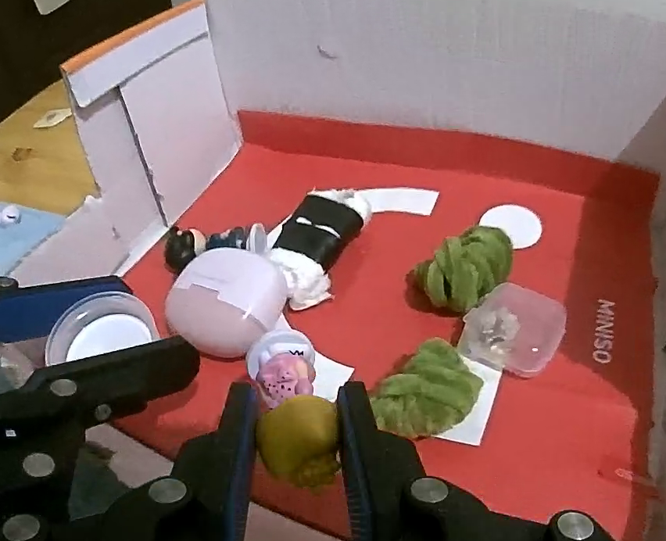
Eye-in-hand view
Q1. Say which is nearer to the lens: the surface at <424, 131> or the surface at <102, 394>.
A1. surface at <102, 394>

Q2. What's the camera's distance to the surface at <556, 338>? In centimetres, please. Digits only.
A2. 16.9

Q3. How far away from the viewer does the surface at <252, 374> sit? In centimetres, please. Digits only.
A3. 13.1

Q4. Measure the straight-line distance from the surface at <416, 420> to the surface at <252, 374>. In centimetres, please. Digits only.
A4. 5.6

Q5. Any idea how far the surface at <556, 338> is from the surface at <44, 155>? In centimetres, please. Digits only.
A5. 43.8

Q6. Out of the surface at <543, 363> and the surface at <44, 155>, which one is the farther away?
A6. surface at <44, 155>

